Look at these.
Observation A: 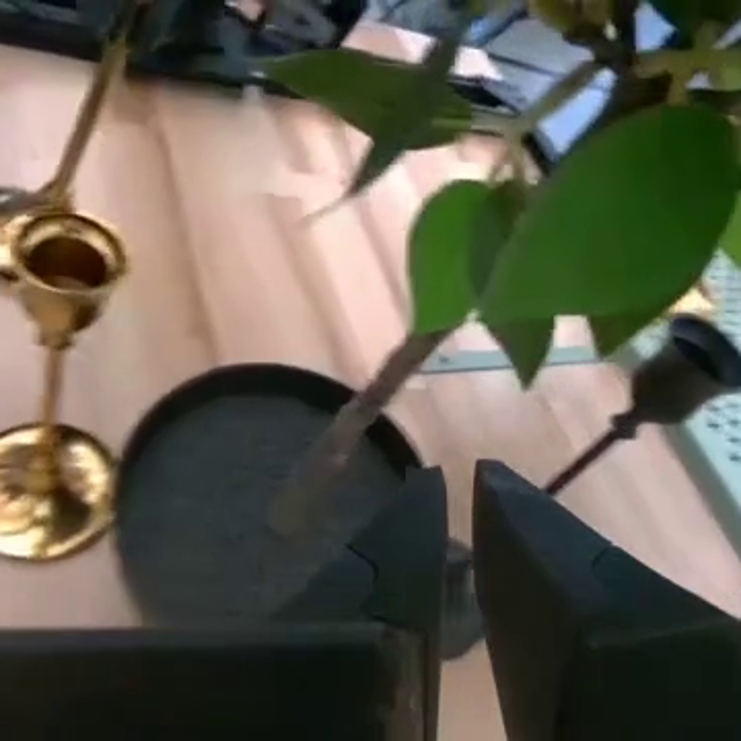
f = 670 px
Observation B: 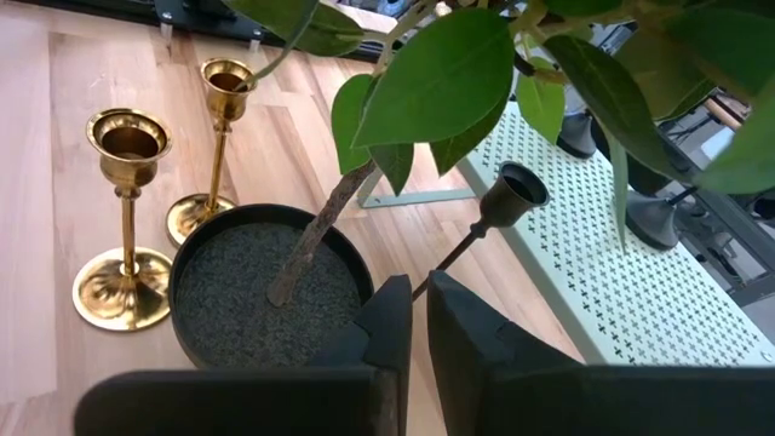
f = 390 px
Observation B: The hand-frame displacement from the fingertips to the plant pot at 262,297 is 0.09 m to the left, 0.07 m down and 0.11 m forward.
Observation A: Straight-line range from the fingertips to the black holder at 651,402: 0.14 m.
